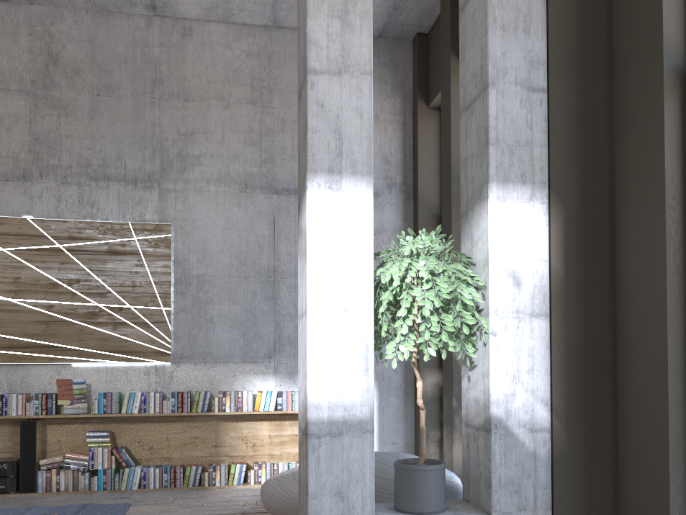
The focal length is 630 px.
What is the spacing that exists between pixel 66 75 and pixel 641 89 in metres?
5.75

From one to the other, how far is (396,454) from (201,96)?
15.3ft

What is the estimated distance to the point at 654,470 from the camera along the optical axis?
11.6ft

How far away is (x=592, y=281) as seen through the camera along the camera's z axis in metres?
4.07

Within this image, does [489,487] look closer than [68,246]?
Yes

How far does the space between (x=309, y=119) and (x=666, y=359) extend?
2.49 m

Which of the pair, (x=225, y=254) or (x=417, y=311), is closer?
(x=417, y=311)

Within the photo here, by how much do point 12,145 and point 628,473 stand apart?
21.6 feet

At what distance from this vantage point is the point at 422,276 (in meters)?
3.78

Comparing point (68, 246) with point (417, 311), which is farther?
point (68, 246)

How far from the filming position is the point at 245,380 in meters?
6.90

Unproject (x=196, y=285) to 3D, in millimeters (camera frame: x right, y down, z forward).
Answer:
(-1606, 313, 6979)

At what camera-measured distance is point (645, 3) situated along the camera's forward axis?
4030mm

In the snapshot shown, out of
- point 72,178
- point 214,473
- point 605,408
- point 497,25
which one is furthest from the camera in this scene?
point 72,178

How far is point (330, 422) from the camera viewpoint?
143 inches

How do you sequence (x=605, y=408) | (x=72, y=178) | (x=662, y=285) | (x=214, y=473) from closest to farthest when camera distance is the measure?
1. (x=662, y=285)
2. (x=605, y=408)
3. (x=214, y=473)
4. (x=72, y=178)

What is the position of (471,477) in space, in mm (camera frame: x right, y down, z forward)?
(859, 1462, 4062)

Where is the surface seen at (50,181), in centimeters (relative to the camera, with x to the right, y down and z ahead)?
(-309, -78, 689)

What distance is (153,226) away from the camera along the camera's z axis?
6978 millimetres

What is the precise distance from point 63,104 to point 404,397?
4.90 m

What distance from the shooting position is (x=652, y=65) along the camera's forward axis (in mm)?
3907

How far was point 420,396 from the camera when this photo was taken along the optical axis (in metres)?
4.00

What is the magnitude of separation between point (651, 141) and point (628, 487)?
210cm
